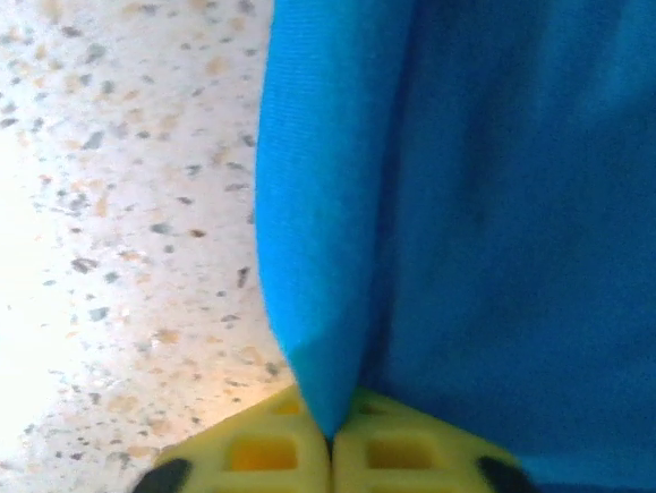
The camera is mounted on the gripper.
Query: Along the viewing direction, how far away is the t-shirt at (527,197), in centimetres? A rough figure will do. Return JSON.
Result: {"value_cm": 9}
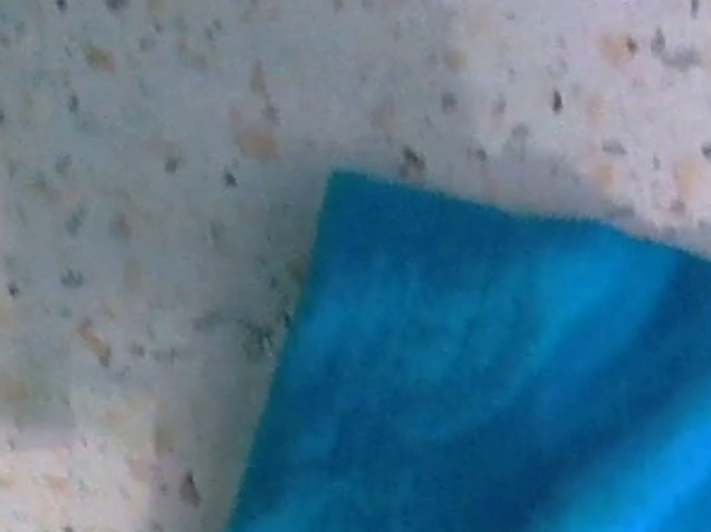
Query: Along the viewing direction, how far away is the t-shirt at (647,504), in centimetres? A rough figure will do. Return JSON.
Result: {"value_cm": 12}
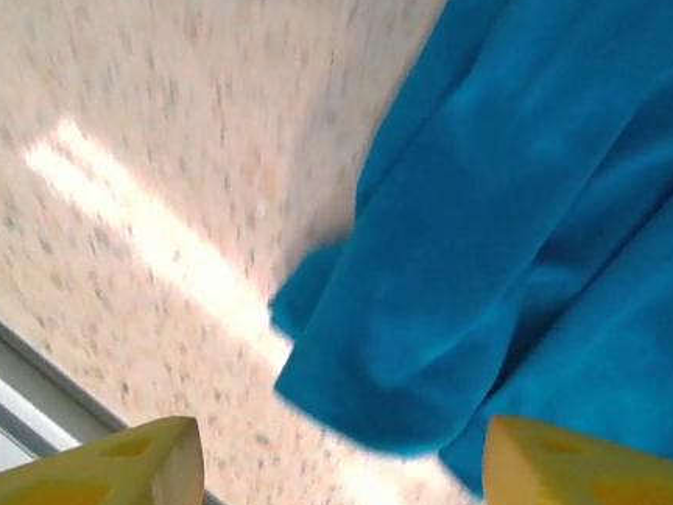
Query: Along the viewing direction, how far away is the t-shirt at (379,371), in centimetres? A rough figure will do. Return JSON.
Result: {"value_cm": 19}
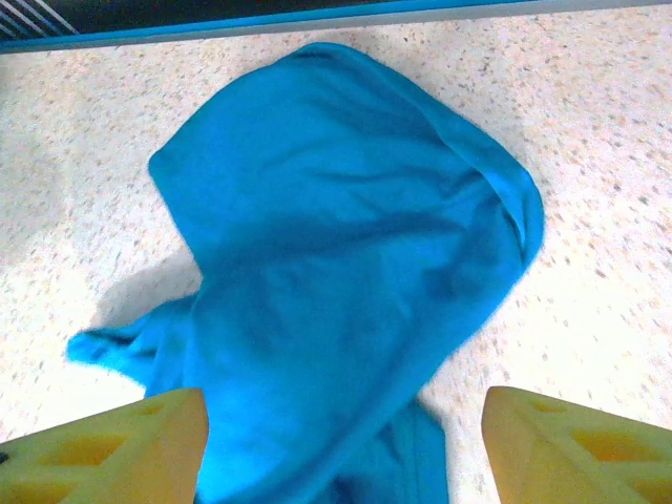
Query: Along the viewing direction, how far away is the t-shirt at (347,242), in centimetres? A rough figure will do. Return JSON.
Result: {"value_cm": 24}
